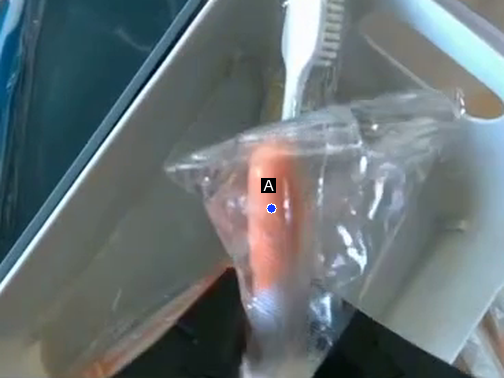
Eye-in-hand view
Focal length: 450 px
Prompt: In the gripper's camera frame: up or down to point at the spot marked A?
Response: up

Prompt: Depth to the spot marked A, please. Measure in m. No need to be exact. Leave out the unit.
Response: 0.08

